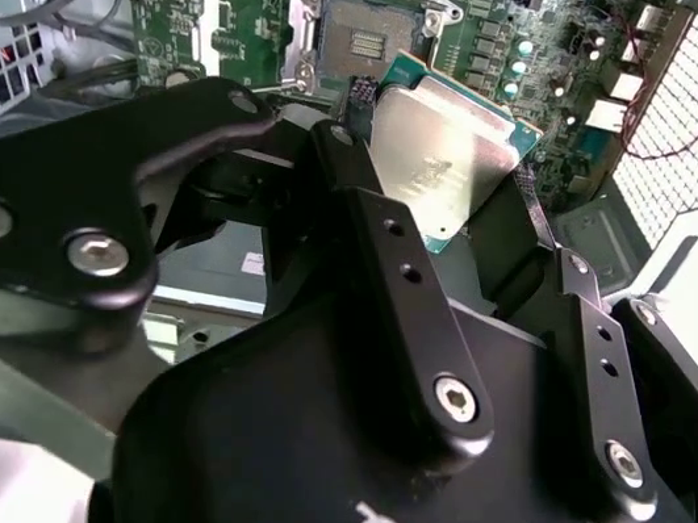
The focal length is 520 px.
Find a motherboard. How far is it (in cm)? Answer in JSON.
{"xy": [521, 16], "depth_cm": 30.2}
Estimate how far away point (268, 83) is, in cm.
33.4
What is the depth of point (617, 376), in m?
0.09
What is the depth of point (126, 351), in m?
0.07
